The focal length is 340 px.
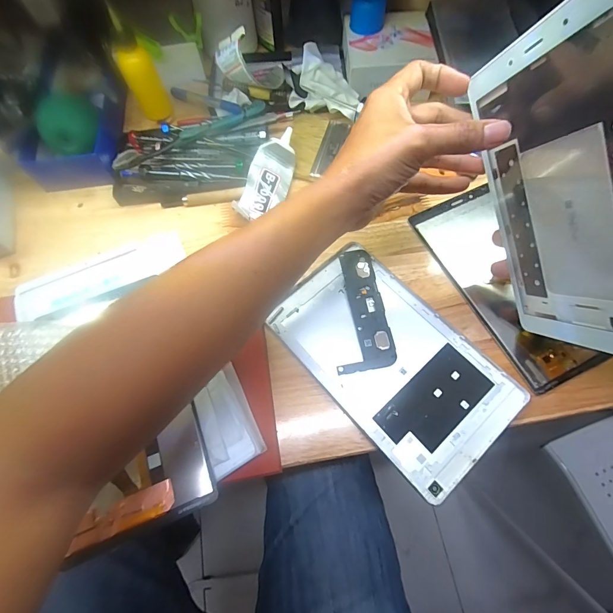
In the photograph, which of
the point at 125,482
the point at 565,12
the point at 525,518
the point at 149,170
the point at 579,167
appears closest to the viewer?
the point at 565,12

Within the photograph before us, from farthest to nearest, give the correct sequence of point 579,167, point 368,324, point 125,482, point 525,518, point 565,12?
point 525,518 → point 368,324 → point 125,482 → point 579,167 → point 565,12

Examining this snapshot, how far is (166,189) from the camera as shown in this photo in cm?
36.2

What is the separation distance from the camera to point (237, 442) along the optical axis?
0.263 meters

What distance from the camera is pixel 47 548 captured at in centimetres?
15.1

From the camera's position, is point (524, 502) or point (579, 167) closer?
point (579, 167)

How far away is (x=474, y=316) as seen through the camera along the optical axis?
0.312 metres

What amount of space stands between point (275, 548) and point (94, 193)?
45.4cm

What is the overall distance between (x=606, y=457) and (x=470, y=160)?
52.7 cm

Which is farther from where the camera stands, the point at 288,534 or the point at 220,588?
the point at 220,588

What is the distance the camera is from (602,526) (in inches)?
18.82

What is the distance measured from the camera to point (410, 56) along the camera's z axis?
38.3 centimetres

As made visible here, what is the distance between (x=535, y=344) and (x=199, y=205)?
14.16 inches

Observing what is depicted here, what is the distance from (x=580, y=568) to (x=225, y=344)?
1003 millimetres

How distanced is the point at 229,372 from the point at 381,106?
23.0cm

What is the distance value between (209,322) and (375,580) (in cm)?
34.5

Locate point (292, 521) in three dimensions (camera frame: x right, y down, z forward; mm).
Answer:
(-16, 242, 378)

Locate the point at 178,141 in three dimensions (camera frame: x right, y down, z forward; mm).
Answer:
(-136, -175, 358)

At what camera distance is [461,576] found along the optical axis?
30.88 inches

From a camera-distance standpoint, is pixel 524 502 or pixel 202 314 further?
pixel 524 502

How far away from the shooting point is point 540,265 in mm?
254

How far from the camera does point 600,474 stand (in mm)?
500

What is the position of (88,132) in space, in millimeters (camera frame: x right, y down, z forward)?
(-228, -182, 352)
